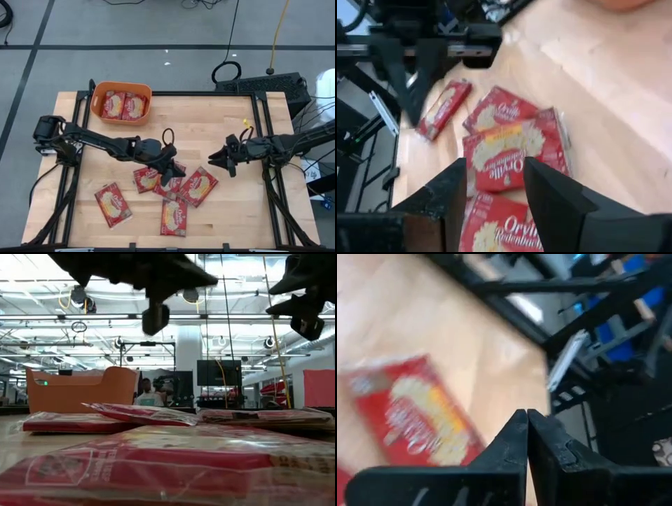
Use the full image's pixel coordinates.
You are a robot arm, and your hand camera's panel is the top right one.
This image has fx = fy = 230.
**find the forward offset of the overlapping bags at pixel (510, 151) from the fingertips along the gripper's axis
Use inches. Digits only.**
7.4

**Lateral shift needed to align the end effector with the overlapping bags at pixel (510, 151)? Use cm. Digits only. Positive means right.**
+4.2

